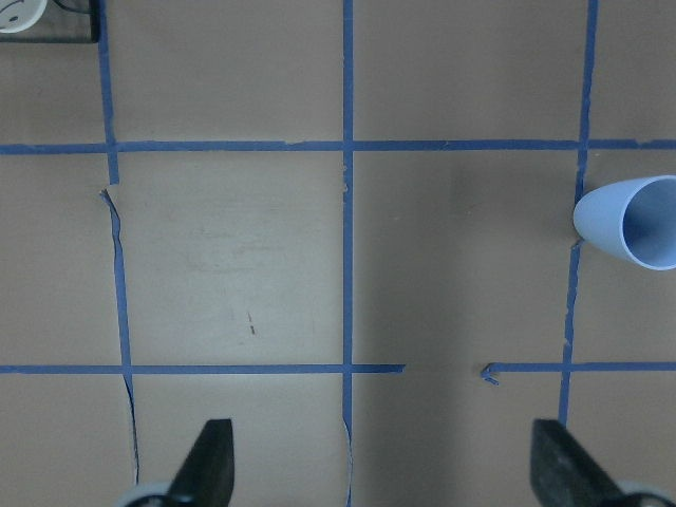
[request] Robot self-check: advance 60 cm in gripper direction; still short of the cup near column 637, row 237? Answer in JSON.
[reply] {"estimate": false}
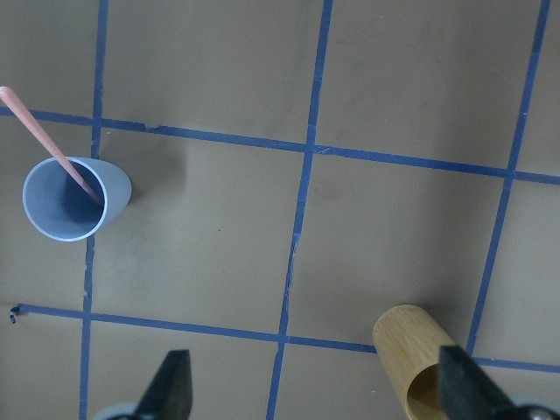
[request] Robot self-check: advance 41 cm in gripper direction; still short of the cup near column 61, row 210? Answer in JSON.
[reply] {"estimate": false}
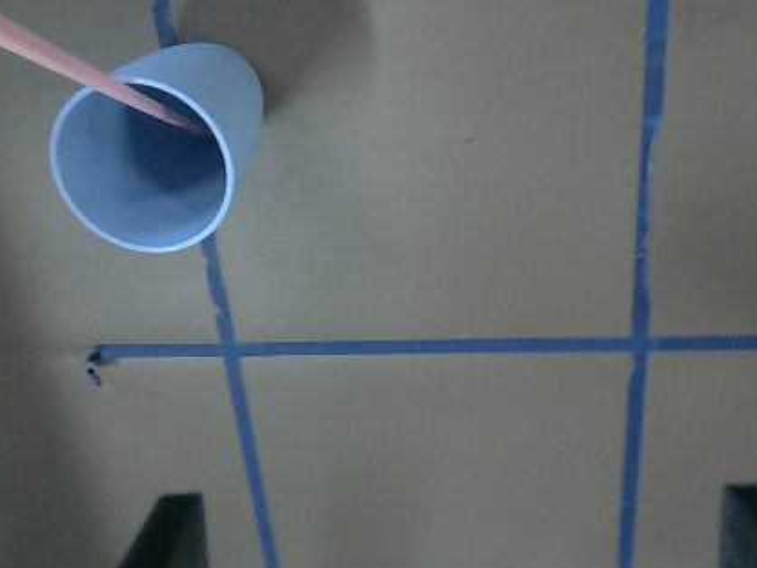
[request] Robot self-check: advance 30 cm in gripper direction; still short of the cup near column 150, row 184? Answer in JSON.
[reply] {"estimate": false}
